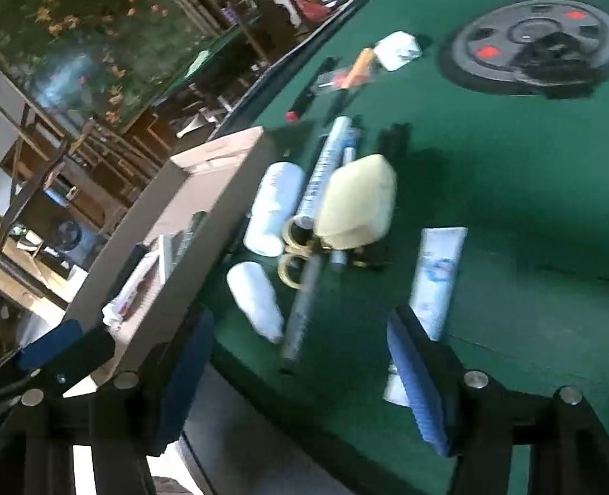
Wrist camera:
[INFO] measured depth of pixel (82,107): 97 inches.
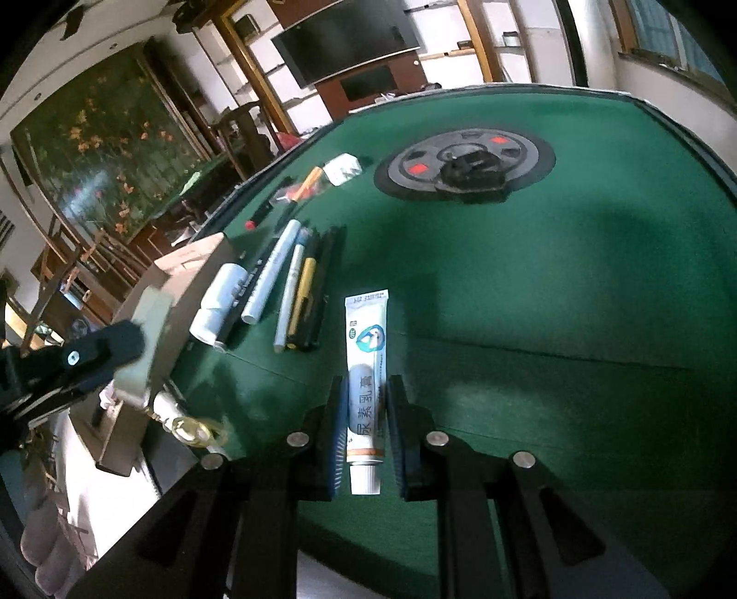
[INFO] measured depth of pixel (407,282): 8 inches.
